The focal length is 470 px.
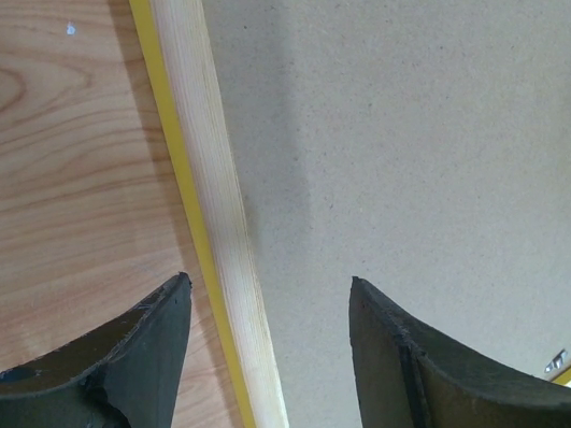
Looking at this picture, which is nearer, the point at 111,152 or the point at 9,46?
the point at 9,46

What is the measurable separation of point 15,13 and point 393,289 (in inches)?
7.37

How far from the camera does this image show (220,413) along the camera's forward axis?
20.6cm

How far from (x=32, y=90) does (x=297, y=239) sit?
108mm

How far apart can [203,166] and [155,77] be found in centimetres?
3.1

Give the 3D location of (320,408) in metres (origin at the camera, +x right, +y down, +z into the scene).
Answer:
(0.018, 0.097, 0.229)

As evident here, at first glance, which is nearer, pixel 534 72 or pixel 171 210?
pixel 171 210

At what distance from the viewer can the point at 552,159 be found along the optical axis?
259mm

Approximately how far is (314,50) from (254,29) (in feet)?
0.079

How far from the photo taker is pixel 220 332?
18.9 centimetres

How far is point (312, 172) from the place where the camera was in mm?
183

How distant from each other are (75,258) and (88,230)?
1.1 centimetres

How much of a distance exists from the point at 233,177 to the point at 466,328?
18.2 centimetres

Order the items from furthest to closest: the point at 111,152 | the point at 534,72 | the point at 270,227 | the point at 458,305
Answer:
the point at 458,305 > the point at 534,72 > the point at 270,227 > the point at 111,152

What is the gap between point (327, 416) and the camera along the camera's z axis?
0.234m

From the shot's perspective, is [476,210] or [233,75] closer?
[233,75]

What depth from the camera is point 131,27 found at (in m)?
0.141

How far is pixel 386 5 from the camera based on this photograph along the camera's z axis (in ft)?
0.576

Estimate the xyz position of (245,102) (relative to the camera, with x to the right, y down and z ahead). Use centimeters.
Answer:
(-1.4, -3.8, 16.0)

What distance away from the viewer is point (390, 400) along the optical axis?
96 millimetres

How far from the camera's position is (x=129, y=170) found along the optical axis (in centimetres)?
15.4

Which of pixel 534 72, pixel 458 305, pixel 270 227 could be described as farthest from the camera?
pixel 458 305

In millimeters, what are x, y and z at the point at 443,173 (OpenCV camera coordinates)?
(74, -19, 220)
